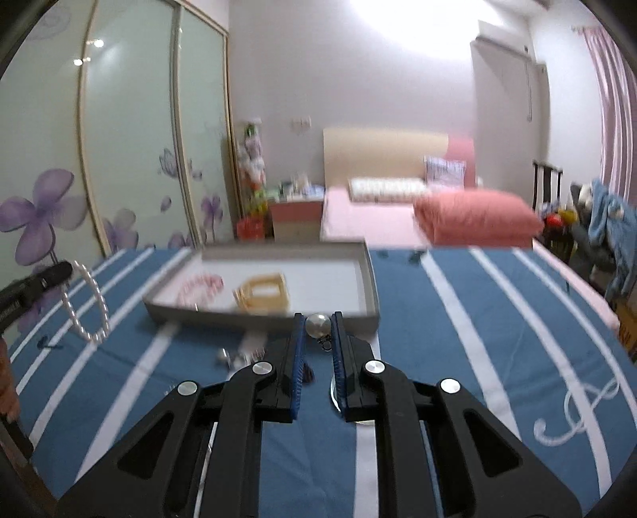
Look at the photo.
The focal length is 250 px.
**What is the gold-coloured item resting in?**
A shallow white tray

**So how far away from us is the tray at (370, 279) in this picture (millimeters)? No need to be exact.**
Depth: 341mm.

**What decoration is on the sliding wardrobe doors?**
The doors are decorated with purple flowers and butterflies.

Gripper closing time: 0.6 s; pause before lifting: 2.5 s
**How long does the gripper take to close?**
0.6 s

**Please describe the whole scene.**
A robot gripper is working over a surface covered in blue and white striped cloth, with a white tray holding some accessories. Behind it is a bedroom with a bed in pink bedding, a wardrobe with frosted doors on the left and a pink curtain on the right.

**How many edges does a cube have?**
12 edges

